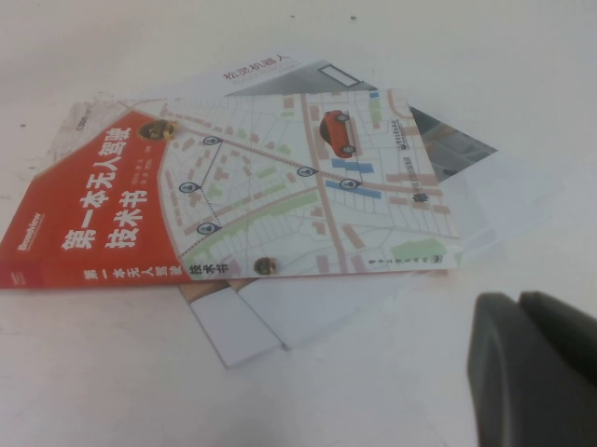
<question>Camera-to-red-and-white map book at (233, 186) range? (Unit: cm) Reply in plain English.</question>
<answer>Somewhere near 34.2 cm.</answer>
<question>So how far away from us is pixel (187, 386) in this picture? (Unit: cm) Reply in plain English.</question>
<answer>About 25.9 cm.</answer>
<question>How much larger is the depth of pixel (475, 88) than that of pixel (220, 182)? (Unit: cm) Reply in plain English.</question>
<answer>About 12.2 cm.</answer>
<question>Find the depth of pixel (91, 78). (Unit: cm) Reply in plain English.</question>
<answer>The camera is 51.4 cm from pixel (91, 78).</answer>
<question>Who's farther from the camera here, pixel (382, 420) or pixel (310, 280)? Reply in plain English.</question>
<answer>Pixel (310, 280), it's more distant.</answer>
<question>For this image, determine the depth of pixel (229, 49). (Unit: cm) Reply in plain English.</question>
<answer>It's roughly 55.3 cm from the lens.</answer>
